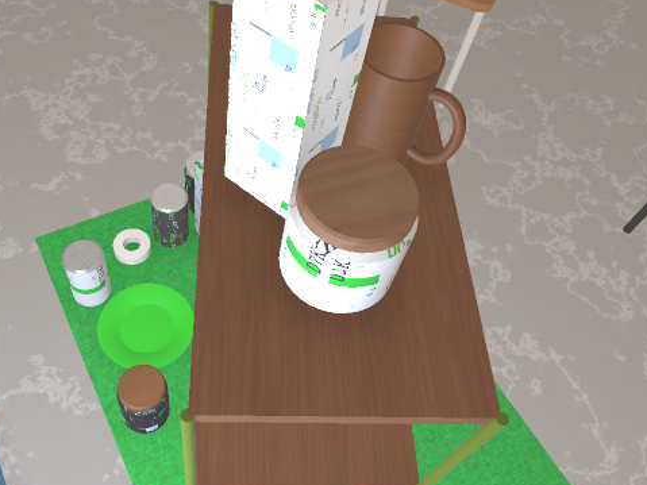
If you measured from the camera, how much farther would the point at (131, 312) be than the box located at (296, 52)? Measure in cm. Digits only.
73
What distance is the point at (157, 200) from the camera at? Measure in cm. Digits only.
112
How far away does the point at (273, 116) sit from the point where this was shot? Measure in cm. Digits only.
45
